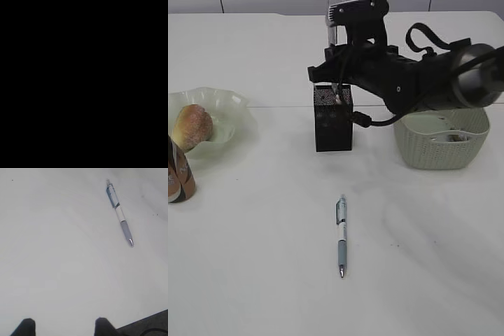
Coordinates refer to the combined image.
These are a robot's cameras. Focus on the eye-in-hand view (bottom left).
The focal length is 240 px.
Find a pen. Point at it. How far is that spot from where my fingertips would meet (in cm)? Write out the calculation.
Where the fingertips would meet: at (65, 335), depth ≈ 12.0 cm
Pen: at (119, 211), depth ≈ 47.8 cm
Ahead = object depth - fingertip depth = 47.8 - 12.0 = 35.8 cm
Right of the fingertips ≈ 11.4 cm
Down from the fingertips ≈ -15.1 cm
Distance = √(ahead² + right² + down²) = √(35.8² + 11.4² + (-15.1)²) = 40.5 cm
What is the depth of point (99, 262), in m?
0.45
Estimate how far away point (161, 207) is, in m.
0.50
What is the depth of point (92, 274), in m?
0.44
